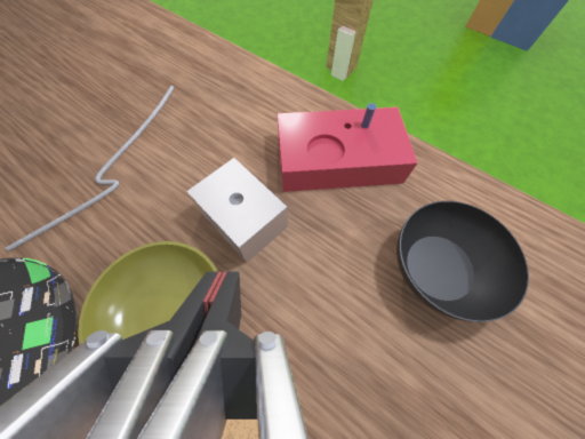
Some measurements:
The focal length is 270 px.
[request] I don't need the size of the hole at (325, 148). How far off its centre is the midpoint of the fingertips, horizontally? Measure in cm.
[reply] 18.4 cm.
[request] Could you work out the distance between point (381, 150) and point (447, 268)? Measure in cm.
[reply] 13.9 cm.
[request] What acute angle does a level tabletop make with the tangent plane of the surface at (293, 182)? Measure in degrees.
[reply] 90°.
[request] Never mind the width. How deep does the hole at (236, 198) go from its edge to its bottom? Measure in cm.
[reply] 1.0 cm.
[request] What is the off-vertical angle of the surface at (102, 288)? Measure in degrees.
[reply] 24°.
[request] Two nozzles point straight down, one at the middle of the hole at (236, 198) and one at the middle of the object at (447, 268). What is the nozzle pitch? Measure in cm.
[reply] 21.0 cm.
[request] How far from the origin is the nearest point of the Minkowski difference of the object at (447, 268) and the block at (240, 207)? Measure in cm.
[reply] 10.6 cm.
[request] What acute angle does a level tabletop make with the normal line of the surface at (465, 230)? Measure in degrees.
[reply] 36°.
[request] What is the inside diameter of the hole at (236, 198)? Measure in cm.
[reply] 1.4 cm.
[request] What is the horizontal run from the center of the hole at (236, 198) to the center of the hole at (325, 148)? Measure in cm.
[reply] 11.1 cm.
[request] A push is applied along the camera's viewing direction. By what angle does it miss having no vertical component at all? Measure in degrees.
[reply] 65°.
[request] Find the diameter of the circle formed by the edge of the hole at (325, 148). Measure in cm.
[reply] 4.1 cm.
